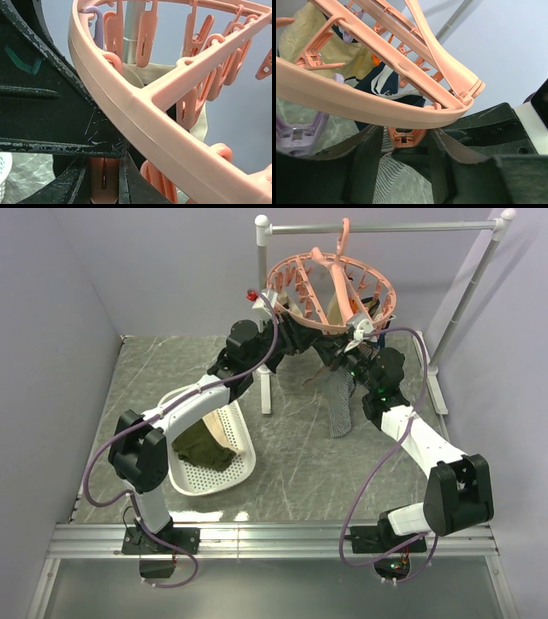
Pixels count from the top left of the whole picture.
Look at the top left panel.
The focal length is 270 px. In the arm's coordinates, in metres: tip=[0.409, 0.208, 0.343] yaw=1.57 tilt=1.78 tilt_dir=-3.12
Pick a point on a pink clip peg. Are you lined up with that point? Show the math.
Pink clip peg: at (103, 180)
Going straight down, the gripper lands at: (104, 158)
Offset right in the picture: about -0.001 m
Offset up in the picture: about -0.038 m
Picture right, in the arm's axes = (cos(yaw), sin(yaw)) = (cos(1.57), sin(1.57)) = (0.001, 1.000)
Picture up, in the arm's axes = (-sin(yaw), cos(yaw)) = (-1.000, 0.001)
Move = offset right * picture right + offset up * picture up = -0.001 * (0.001, 1.000) + (-0.038) * (-1.000, 0.001) = (0.038, -0.001) m
New position = tip + move = (0.409, 0.208) + (0.038, -0.001) = (0.447, 0.207) m
Length of the move = sqrt(0.038^2 + (-0.001)^2) = 0.038 m
Lined up (within 0.02 m)? 0.038 >= 0.02, so no
